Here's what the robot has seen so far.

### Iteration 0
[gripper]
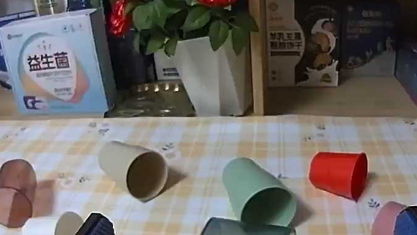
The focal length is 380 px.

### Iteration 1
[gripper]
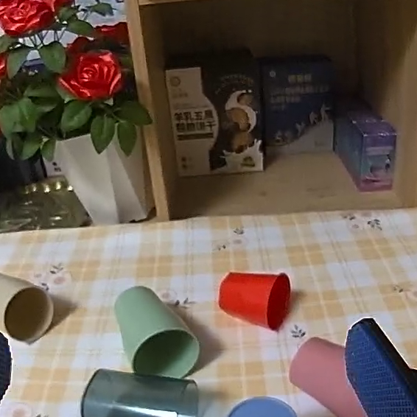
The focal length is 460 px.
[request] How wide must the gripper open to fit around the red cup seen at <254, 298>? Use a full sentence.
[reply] The physical width of the red cup seen at <254, 298> comes out to 5.7 cm.
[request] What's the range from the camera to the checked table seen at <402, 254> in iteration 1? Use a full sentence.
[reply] Measured from the camera, the checked table seen at <402, 254> in iteration 1 is 58.0 cm away.
